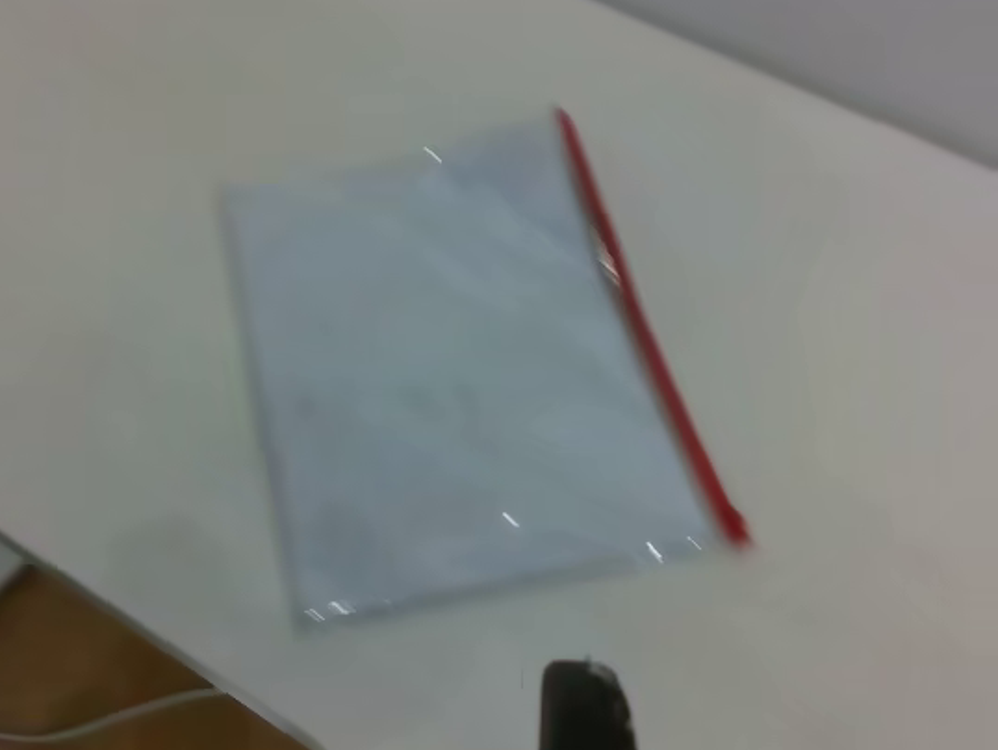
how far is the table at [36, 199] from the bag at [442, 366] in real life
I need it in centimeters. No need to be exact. 28 centimeters
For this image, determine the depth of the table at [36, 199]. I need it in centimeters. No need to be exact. 70 centimeters
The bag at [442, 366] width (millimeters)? 232 millimeters
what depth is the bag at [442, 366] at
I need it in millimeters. 641 millimeters
